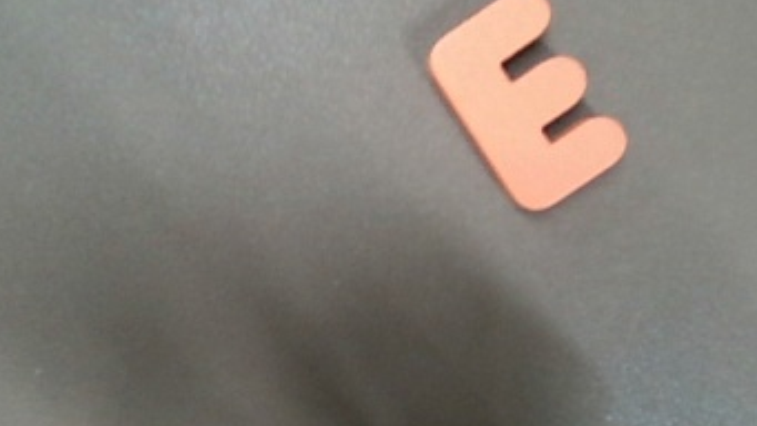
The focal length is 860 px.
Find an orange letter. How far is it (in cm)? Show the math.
Location: (502, 112)
Opposite edges: (475, 16), (583, 184)
Apparent size = √((583 − 475)² + (184 − 16)²) = 200 px
Physical size ≈ 3.2 cm
Depth = focal length × physical size ÷ apparent size = 860 × 3.2 ÷ 200 = 13.8 cm
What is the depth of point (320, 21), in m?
0.14
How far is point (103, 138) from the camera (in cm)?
14.1
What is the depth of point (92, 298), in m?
0.15
